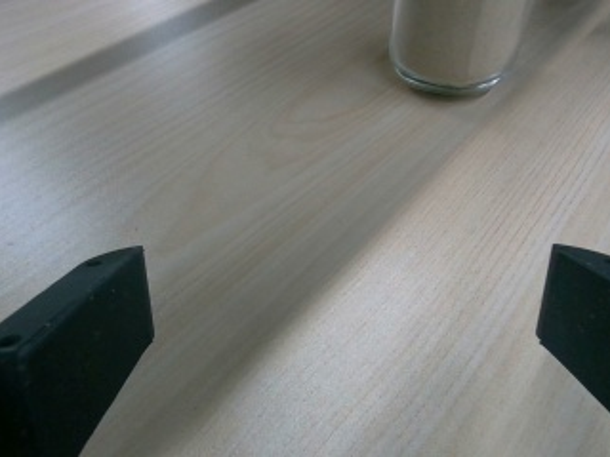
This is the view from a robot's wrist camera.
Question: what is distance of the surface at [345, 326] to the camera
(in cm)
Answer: About 16.1 centimeters.

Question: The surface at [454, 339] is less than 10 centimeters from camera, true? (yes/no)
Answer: No.

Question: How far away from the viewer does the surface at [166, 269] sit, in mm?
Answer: About 182 millimeters.

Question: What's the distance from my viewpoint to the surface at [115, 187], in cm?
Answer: About 21.2 centimeters.

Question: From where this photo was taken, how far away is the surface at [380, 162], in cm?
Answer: About 22.5 centimeters.

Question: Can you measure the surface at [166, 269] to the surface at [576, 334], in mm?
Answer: About 152 millimeters.

